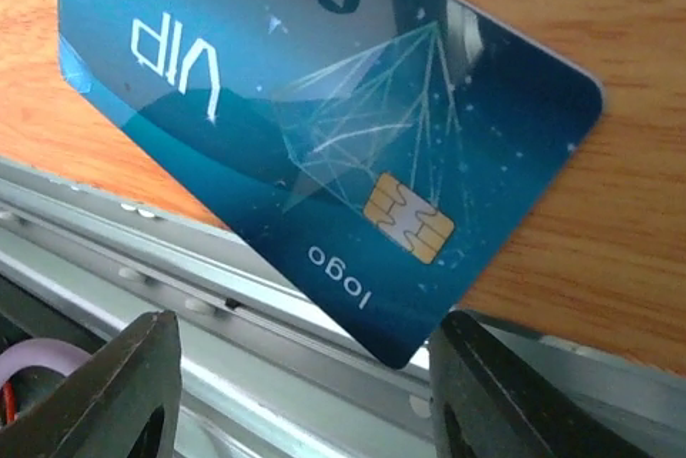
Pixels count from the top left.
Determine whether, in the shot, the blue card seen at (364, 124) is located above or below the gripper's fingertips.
Above
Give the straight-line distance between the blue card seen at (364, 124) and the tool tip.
Roughly 46 mm
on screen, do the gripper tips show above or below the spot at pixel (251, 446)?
Above
